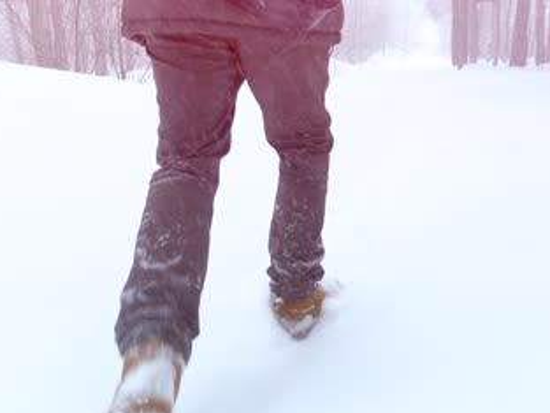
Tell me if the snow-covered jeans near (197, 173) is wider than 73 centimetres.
no
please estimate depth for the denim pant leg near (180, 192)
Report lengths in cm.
251.9
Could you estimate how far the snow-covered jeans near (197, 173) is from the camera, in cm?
256.3
